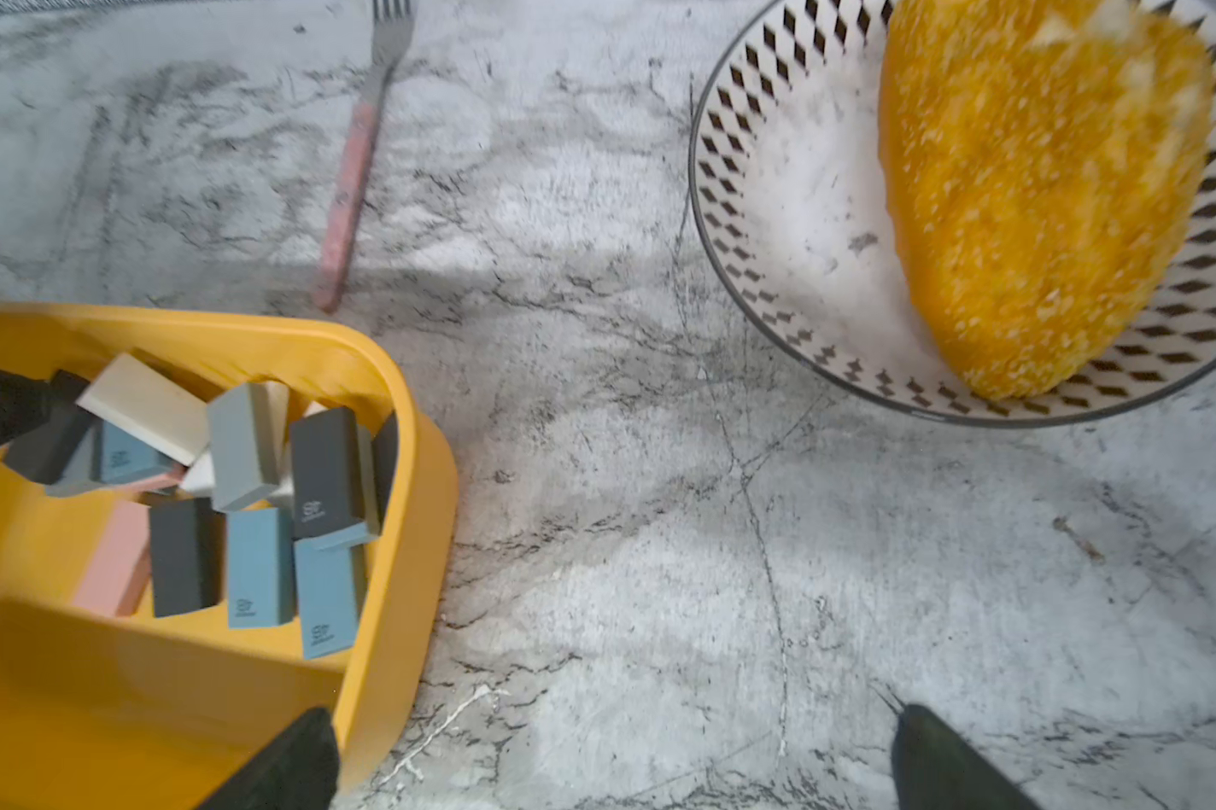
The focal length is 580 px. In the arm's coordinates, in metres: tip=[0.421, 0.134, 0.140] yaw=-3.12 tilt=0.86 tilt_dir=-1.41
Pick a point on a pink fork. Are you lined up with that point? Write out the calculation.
Pink fork: at (347, 206)
Going straight down, the gripper lands at: (674, 706)
Gap right in the image ≈ -0.162 m
Gap up in the image ≈ 0.220 m
Image right, in the arm's axes = (cos(yaw), sin(yaw)) = (cos(-3.12), sin(-3.12)) = (-1.000, -0.022)
Image up, in the arm's axes = (-sin(yaw), cos(yaw)) = (0.022, -1.000)
Move = gap right × image right + gap up × image up = -0.162 × (-1.000, -0.022) + 0.220 × (0.022, -1.000) = (0.167, -0.216) m
Goal = tip + move = (0.421, 0.134) + (0.167, -0.216) = (0.588, -0.082) m
Length of the move = √(0.167² + (-0.216)²) = 0.273 m
Lined up (within 0.02 m)? 0.273 ≥ 0.02, so no
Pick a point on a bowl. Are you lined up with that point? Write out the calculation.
Bowl: at (793, 188)
Going straight down, the gripper lands at: (674, 706)
Gap right in the image ≈ 0.060 m
Gap up in the image ≈ 0.198 m
Image right, in the arm's axes = (cos(yaw), sin(yaw)) = (cos(-3.12), sin(-3.12)) = (-1.000, -0.022)
Image up, in the arm's axes = (-sin(yaw), cos(yaw)) = (0.022, -1.000)
Move = gap right × image right + gap up × image up = 0.060 × (-1.000, -0.022) + 0.198 × (0.022, -1.000) = (-0.056, -0.199) m
Goal = tip + move = (0.421, 0.134) + (-0.056, -0.199) = (0.365, -0.065) m
Length of the move = √((-0.056)² + (-0.199)²) = 0.207 m
Lined up (within 0.02 m)? 0.207 ≥ 0.02, so no
